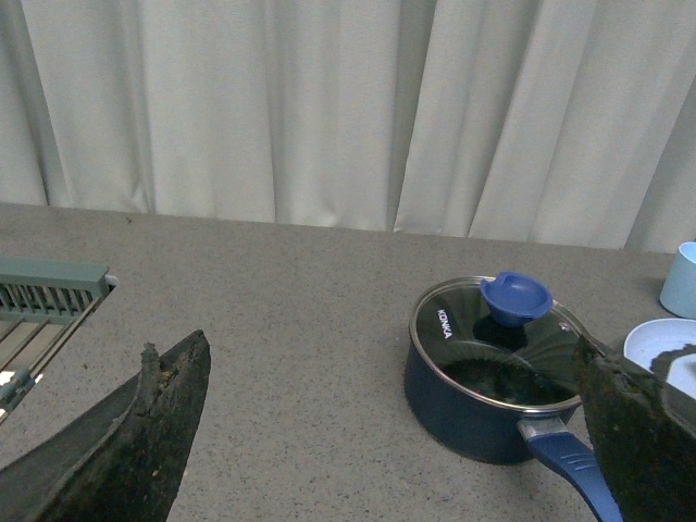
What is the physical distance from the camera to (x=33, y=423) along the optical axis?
15.55 inches

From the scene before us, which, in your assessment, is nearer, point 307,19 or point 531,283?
point 531,283

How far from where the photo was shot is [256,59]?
589 millimetres

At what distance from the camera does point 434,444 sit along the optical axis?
0.398 metres

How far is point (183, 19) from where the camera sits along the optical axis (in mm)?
568

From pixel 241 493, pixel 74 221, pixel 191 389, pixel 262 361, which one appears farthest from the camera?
pixel 74 221

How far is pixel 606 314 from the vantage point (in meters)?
0.579

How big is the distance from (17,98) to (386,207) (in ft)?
1.915

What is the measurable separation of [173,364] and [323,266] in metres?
0.546

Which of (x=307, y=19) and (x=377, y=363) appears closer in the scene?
(x=377, y=363)

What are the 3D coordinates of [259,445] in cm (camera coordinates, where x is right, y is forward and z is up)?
(-7.8, 38.4, -15.7)

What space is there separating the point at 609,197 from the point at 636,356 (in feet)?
0.928

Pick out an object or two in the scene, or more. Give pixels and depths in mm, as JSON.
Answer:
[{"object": "green rack", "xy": [44, 299], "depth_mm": 605}, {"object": "pot", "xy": [468, 408], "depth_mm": 351}]

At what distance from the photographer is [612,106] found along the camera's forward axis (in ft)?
1.969

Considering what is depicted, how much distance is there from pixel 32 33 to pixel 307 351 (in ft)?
1.847

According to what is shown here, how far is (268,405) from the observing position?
1.380 feet

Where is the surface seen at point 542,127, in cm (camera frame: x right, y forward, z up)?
(27.5, 60.9, 19.8)

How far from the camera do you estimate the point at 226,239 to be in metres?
0.677
